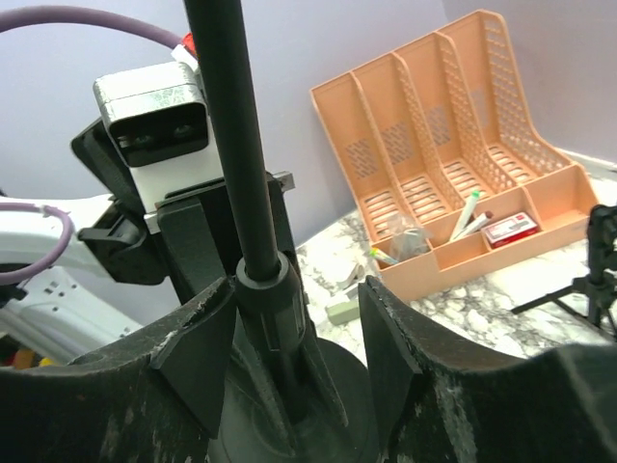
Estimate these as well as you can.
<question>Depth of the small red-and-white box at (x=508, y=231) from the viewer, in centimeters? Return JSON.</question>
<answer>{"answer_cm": 57.1}</answer>
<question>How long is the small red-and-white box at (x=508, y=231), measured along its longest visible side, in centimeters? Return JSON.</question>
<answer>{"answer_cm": 7.2}</answer>
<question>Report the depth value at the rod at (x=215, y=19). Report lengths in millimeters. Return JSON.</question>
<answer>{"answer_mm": 76}</answer>
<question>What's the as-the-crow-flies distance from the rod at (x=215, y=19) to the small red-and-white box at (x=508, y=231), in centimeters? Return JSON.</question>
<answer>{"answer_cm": 59.1}</answer>
